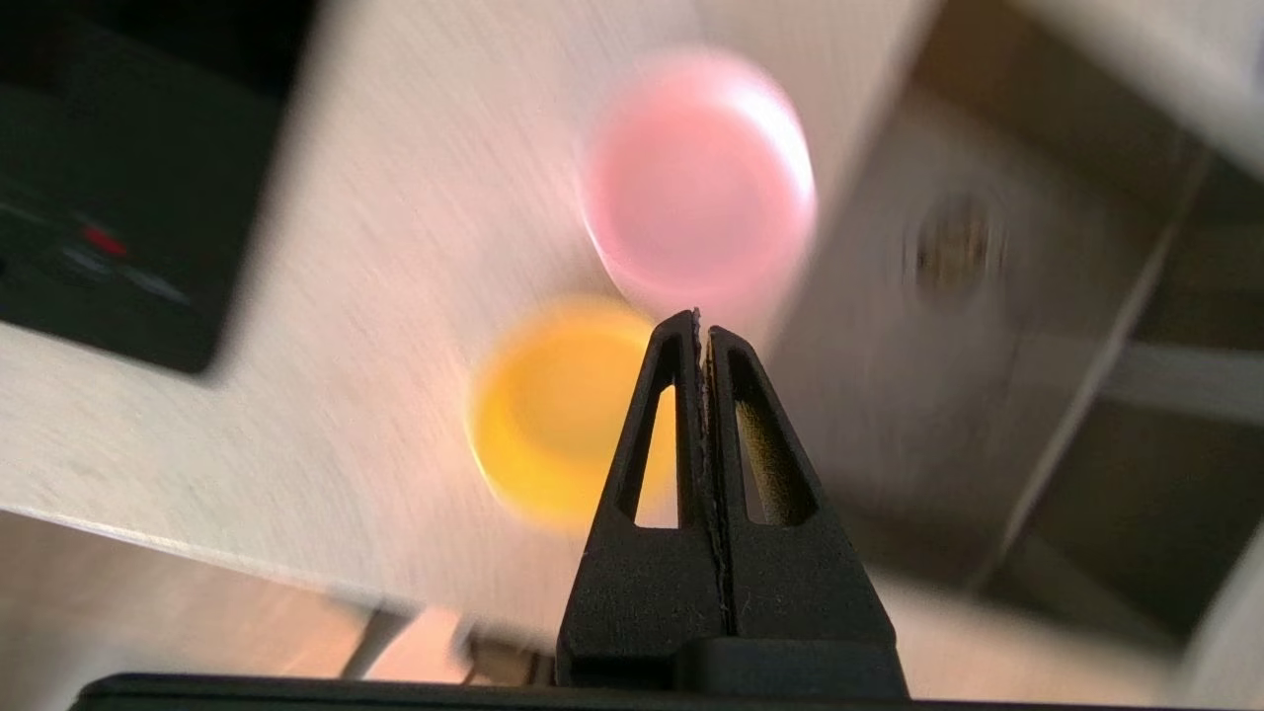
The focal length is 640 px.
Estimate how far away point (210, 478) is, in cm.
35.9
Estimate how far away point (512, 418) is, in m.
0.382
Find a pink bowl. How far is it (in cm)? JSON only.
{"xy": [699, 191], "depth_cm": 38.2}
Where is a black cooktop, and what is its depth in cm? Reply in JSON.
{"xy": [146, 82], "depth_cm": 31.2}
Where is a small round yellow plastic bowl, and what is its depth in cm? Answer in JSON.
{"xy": [555, 383], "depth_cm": 38.2}
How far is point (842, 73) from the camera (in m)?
0.385
